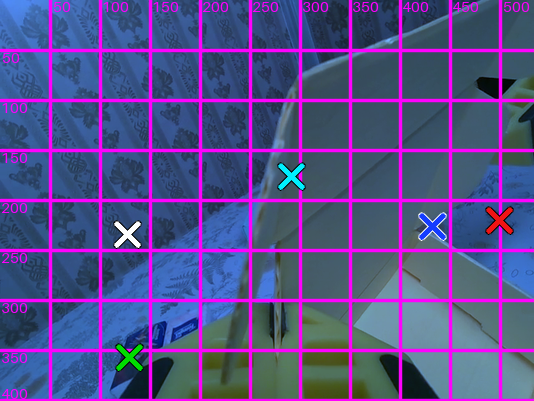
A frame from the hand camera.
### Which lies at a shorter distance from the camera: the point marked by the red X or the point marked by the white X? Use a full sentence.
Out of the point marked by the red X and the point marked by the white X, closest to the camera is the point marked by the red X.

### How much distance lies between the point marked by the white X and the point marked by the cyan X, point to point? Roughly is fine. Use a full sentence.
The vector from the point marked by the white X to the point marked by the cyan X has a length of 644 mm.

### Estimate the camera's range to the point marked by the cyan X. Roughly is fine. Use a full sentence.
The point marked by the cyan X has a depth from the camera of 69 mm.

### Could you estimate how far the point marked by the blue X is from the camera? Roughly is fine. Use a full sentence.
The estimated depth of the point marked by the blue X from the camera is 410 mm.

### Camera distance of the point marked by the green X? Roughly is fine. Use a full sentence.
In camera coordinates, the point marked by the green X has a depth of 349 mm.

